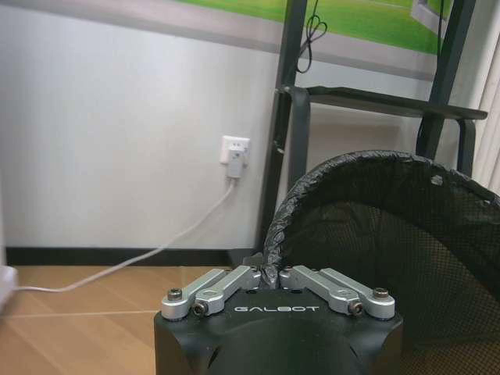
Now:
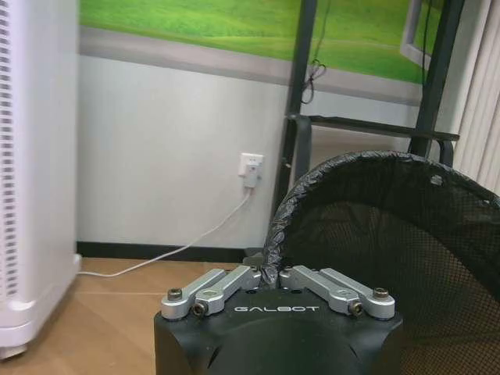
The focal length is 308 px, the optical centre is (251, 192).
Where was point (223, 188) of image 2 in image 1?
[201, 179]
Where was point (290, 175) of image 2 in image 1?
[282, 162]
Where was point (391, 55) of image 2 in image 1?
[401, 19]
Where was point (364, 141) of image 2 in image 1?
[367, 121]
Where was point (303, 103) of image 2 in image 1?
[299, 72]
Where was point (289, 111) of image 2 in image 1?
[281, 83]
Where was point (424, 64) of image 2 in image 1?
[440, 30]
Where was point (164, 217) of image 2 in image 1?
[130, 215]
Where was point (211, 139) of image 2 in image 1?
[185, 119]
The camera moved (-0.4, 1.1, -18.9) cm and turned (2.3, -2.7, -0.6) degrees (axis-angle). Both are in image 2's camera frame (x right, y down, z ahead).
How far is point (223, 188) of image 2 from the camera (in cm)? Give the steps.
Match in image 1: (201, 179)
Lens distortion: small
Without the rotation = (201, 179) rotated by (-2.3, 2.7, 0.6) degrees = (216, 191)
Disparity in x = 216 − 223 = -7 px, too small to triangulate
Depth ≈ 115.2 cm
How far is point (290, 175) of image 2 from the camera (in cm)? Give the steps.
Match in image 1: (282, 162)
Lens distortion: small
Without the rotation = (282, 162) rotated by (-2.3, 2.7, 0.6) degrees = (297, 175)
Disparity in x = 297 − 290 = 7 px, too small to triangulate
Depth ≈ 104.1 cm
